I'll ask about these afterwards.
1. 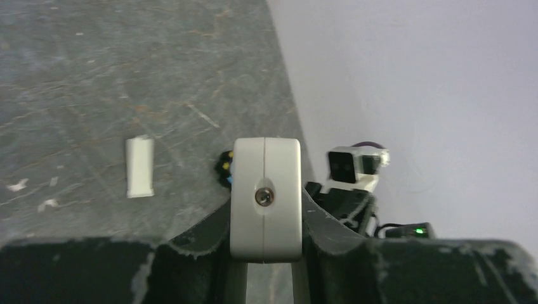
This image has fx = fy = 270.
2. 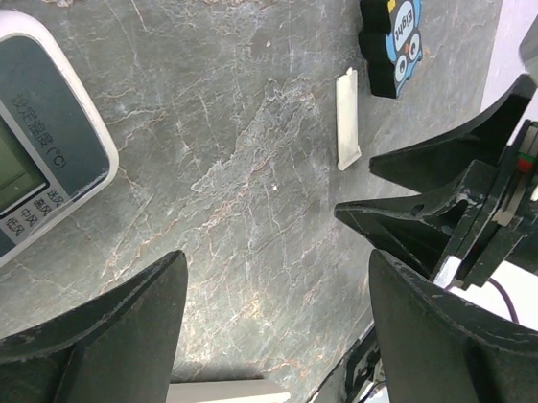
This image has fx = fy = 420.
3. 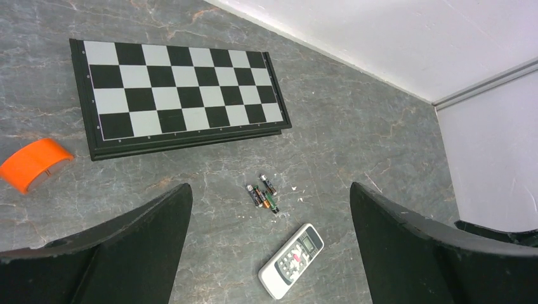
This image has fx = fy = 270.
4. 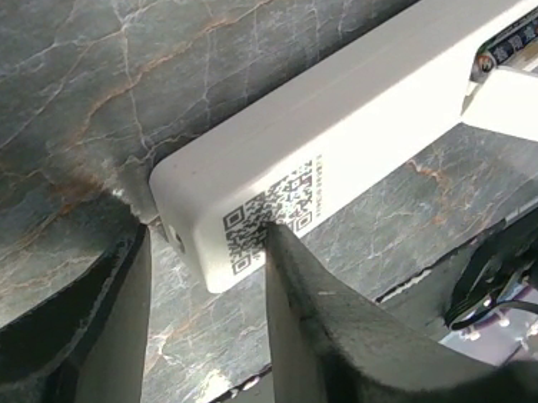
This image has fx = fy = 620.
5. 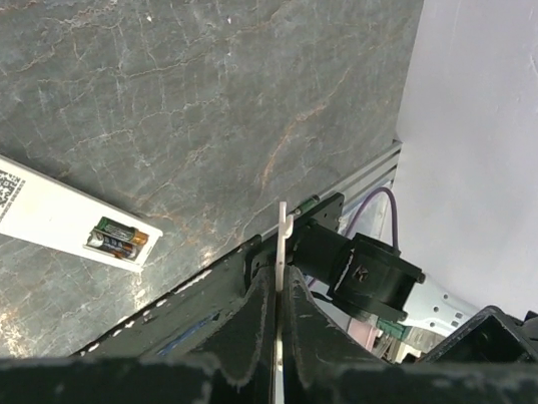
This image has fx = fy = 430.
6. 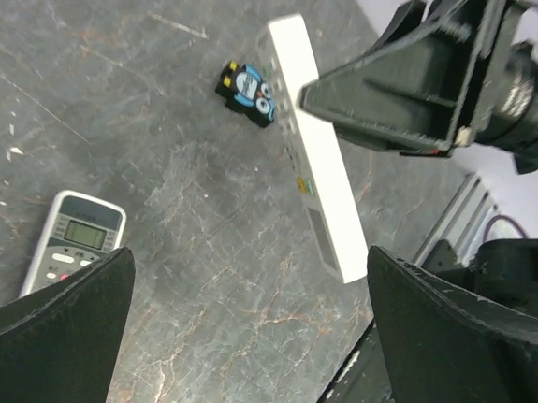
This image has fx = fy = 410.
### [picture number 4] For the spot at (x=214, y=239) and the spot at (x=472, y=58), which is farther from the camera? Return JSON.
{"estimate": "spot at (x=472, y=58)"}

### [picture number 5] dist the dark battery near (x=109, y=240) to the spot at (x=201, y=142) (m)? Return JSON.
{"estimate_m": 0.108}

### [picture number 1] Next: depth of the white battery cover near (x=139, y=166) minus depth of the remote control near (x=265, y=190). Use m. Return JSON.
{"estimate_m": 0.221}

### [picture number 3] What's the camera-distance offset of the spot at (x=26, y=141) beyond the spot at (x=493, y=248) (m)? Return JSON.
{"estimate_m": 0.268}

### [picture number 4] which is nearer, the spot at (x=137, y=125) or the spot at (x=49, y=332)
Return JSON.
{"estimate": "spot at (x=49, y=332)"}

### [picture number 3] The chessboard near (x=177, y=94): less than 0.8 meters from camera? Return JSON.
{"estimate": true}

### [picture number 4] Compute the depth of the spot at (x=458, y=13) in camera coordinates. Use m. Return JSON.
{"estimate_m": 0.158}

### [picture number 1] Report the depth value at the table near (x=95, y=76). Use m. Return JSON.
{"estimate_m": 0.273}

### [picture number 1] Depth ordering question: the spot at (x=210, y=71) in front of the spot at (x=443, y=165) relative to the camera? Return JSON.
{"estimate": true}

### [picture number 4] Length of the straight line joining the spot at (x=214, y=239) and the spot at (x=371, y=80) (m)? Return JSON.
{"estimate_m": 0.052}

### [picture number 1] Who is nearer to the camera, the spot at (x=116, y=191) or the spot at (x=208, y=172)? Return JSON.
{"estimate": "spot at (x=116, y=191)"}

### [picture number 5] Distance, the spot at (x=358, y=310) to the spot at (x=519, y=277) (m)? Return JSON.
{"estimate_m": 0.397}

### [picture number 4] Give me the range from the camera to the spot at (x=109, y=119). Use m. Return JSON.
{"estimate_m": 0.119}

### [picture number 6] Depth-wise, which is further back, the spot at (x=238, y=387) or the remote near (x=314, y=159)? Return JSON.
{"estimate": "spot at (x=238, y=387)"}

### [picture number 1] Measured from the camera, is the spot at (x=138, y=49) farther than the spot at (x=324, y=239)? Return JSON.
{"estimate": true}

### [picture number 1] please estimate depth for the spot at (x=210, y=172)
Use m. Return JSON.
{"estimate_m": 0.389}

